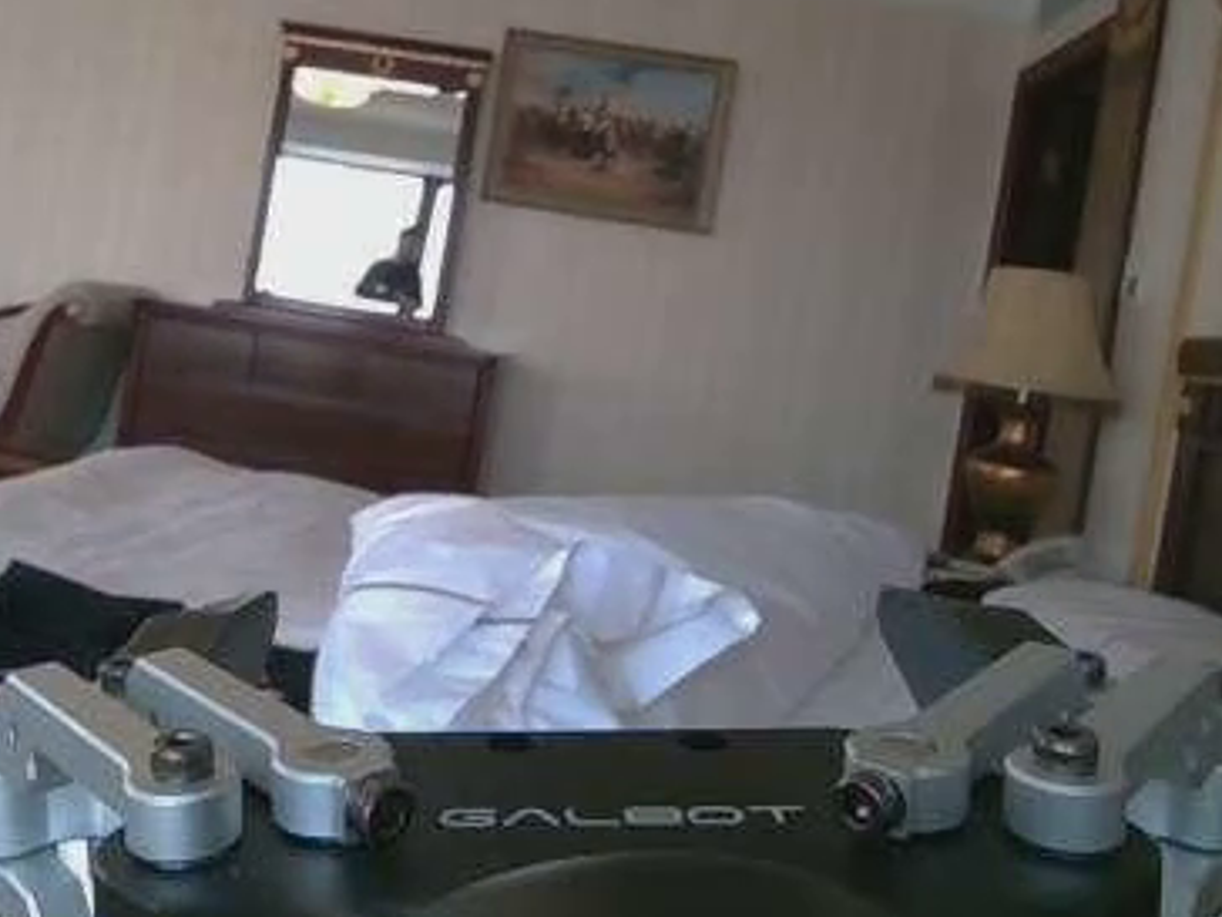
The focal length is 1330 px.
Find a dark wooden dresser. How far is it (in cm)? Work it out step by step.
Location: (344, 398)
Opposite edges: (133, 362), (483, 426)
Span in pixels = √((483 - 133)² + (426 - 362)²) = 356 px
True span ≈ 107.4 cm
Distance from the camera = focal length × true span / span in pixels = 1330 × 107.4 / 356 = 401.2 cm
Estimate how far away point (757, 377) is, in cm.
434.0
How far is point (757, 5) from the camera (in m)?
4.354
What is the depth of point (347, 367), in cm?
395.6
